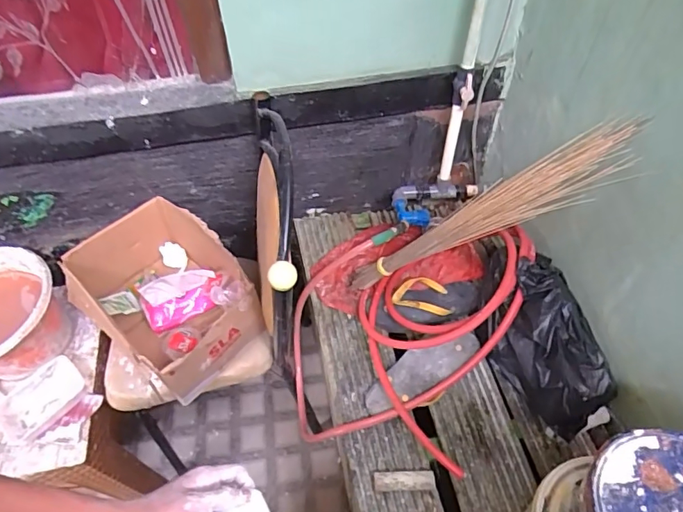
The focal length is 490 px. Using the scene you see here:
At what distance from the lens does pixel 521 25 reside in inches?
35.12

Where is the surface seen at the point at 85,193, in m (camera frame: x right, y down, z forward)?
(-0.536, -0.130, 1.027)

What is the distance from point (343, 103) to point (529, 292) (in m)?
0.507

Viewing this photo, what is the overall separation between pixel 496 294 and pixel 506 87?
42.8cm

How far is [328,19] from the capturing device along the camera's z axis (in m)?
0.915

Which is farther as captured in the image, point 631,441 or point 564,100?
point 564,100

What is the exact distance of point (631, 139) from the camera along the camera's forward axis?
0.668 m

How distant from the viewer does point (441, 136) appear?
108.3 cm

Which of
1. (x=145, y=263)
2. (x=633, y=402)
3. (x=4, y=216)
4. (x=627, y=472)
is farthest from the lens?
(x=145, y=263)

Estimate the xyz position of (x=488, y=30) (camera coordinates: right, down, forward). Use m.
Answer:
(0.251, -0.384, 0.836)

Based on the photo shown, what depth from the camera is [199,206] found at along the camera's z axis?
1139mm

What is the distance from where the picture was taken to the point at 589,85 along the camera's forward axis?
772 millimetres

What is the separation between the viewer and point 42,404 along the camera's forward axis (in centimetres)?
103.3

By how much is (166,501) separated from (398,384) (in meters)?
0.550

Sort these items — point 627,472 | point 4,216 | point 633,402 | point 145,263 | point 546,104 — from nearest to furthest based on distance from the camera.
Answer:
point 627,472 → point 633,402 → point 546,104 → point 4,216 → point 145,263

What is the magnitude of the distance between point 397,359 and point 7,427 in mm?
807

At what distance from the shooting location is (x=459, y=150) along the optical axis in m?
1.141

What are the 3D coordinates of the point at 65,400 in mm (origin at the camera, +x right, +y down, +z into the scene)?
(-586, 308, 1042)

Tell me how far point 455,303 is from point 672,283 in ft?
1.552

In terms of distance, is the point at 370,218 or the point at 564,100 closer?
the point at 564,100

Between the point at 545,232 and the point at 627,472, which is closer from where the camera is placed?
the point at 627,472

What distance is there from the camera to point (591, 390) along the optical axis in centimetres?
80.3

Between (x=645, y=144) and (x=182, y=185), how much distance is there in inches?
34.15
